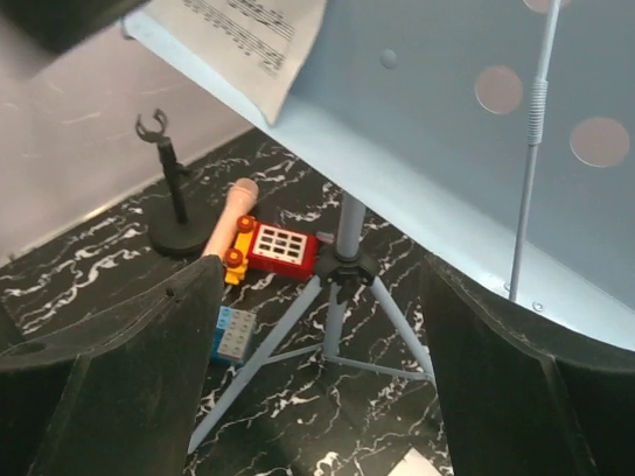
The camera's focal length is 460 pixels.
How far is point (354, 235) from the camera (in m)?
0.40
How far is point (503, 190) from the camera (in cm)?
20.6
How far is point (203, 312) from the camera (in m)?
0.13
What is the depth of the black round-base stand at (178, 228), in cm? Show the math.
True size ≈ 10.6 cm
Opposite edges: (147, 225), (210, 233)
Size in pixels = √((210 - 147)² + (233 - 225)²) = 64 px
Distance from the camera = focal length × true size / size in pixels = 460 × 10.6 / 64 = 76.2 cm
